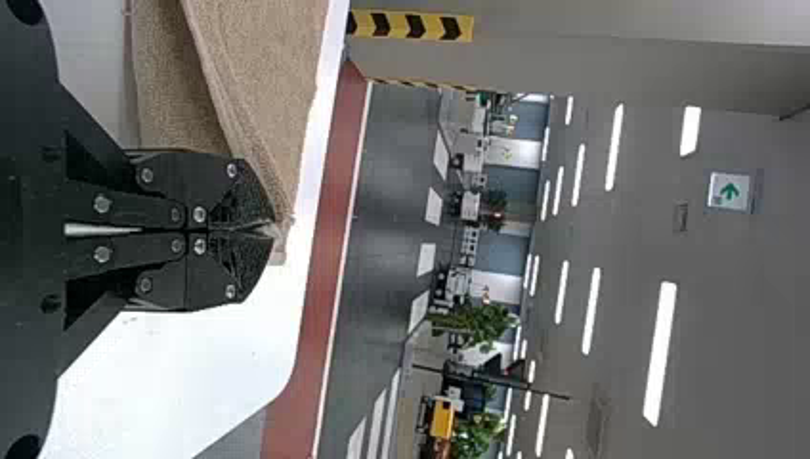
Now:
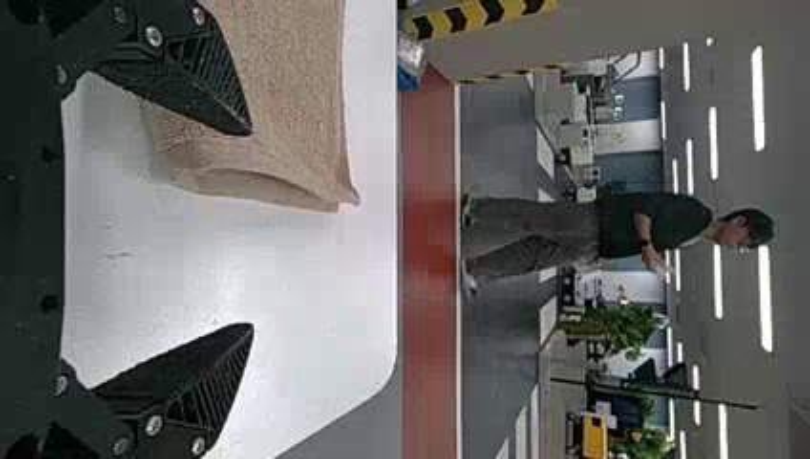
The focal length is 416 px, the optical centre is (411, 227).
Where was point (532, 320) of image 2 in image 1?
[404, 310]
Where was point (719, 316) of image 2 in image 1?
[557, 322]
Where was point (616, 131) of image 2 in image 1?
[505, 146]
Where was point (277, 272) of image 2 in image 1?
[222, 313]
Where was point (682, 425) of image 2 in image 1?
[515, 410]
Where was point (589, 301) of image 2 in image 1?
[457, 296]
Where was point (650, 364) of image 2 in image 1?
[498, 358]
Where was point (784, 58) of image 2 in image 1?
[636, 119]
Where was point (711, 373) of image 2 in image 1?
[544, 369]
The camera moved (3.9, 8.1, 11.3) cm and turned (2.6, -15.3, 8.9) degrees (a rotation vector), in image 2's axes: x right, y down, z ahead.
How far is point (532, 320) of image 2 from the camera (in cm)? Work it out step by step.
Match in image 1: (404, 310)
Lens distortion: small
Corrected for the turn = (404, 310) rotated by (-2.6, 15.3, -8.9) degrees = (533, 324)
Parallax in y = 324 − 320 = 4 px, too small to triangulate
Estimated depth ≈ 574.5 cm
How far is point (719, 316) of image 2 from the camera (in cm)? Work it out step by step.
Match in image 1: (557, 322)
Lens distortion: small
Corrected for the turn = (557, 322) rotated by (-2.6, 15.3, -8.9) degrees = (719, 321)
Parallax in y = 321 − 316 = 5 px, too small to triangulate
Estimated depth ≈ 702.3 cm
